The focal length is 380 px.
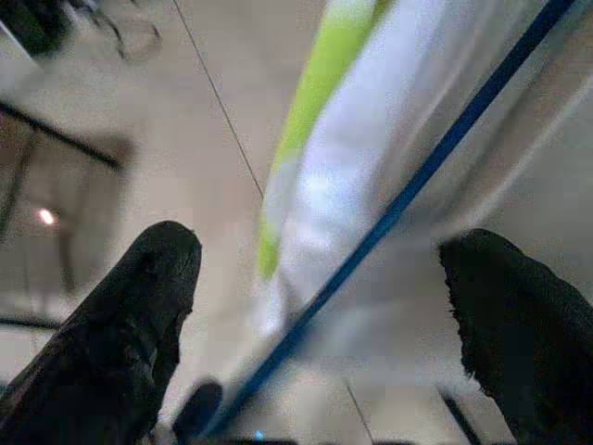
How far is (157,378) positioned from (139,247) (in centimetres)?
2.8

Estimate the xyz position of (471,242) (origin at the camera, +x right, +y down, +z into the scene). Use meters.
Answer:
(0.045, 0.006, 0.095)

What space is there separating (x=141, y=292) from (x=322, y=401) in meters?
0.756

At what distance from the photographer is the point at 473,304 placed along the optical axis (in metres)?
0.086

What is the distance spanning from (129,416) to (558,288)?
83 millimetres

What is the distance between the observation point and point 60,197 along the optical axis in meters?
0.967

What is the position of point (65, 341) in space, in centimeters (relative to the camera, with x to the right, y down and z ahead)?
(-3.8, 2.0, 6.2)

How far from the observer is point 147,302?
7.2cm

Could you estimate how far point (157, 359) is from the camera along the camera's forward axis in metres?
0.072

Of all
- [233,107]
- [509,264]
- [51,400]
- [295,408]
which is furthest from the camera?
[233,107]

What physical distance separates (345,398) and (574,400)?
0.753 meters

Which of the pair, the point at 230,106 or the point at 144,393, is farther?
the point at 230,106

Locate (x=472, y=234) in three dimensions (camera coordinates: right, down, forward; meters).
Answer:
(0.046, 0.004, 0.096)

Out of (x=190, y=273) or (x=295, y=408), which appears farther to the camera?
(x=295, y=408)

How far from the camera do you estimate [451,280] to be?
3.82 inches

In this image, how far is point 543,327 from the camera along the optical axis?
0.224ft

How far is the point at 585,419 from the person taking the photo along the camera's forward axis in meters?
0.074

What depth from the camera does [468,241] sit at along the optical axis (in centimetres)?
9.6

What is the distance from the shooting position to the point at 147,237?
86mm

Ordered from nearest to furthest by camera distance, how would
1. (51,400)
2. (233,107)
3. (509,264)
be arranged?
(51,400)
(509,264)
(233,107)

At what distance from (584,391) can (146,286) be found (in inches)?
3.12

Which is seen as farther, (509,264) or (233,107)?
(233,107)

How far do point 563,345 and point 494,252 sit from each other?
0.027 m
